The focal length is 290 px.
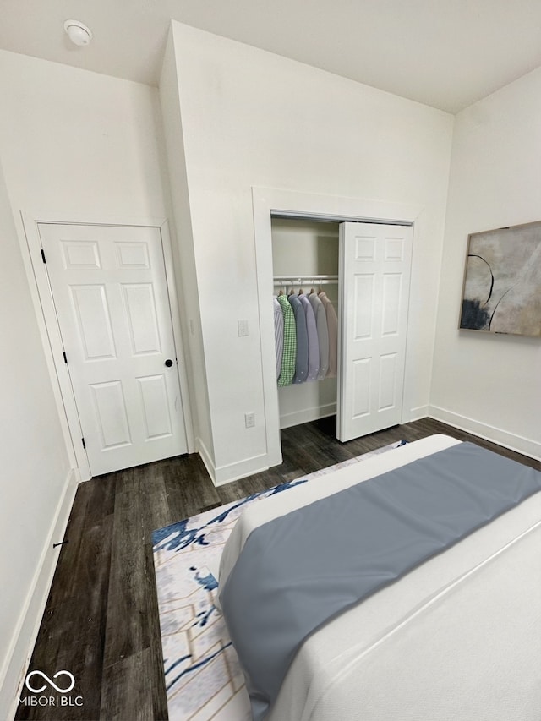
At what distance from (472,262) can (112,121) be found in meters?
3.06

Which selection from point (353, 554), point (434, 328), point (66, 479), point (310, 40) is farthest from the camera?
point (434, 328)

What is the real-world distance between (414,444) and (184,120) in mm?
2260

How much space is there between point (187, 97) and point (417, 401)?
3204 millimetres

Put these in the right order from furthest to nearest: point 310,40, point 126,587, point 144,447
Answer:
point 144,447
point 310,40
point 126,587

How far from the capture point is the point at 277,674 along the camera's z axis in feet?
2.40

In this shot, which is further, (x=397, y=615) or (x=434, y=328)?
(x=434, y=328)

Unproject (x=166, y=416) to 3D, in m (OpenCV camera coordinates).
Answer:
(-0.90, 0.48, 2.49)

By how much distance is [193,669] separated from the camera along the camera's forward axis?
111cm

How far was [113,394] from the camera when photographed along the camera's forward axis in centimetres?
229

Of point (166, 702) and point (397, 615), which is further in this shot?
point (166, 702)

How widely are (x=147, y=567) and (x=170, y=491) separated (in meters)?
0.61

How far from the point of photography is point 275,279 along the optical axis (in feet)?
8.39

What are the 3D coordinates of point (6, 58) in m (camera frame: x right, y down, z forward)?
(-1.57, -1.79, 1.70)

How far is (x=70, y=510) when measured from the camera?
1984 millimetres

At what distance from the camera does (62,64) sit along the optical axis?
5.97ft

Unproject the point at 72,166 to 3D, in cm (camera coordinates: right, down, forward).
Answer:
(-133, -130, 193)

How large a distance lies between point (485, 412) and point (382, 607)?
256 centimetres

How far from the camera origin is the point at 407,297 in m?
2.73

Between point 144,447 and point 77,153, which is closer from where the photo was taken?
point 77,153

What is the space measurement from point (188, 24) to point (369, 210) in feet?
5.25

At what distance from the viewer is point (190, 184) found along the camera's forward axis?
5.74 ft

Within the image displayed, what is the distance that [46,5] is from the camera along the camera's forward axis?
143cm
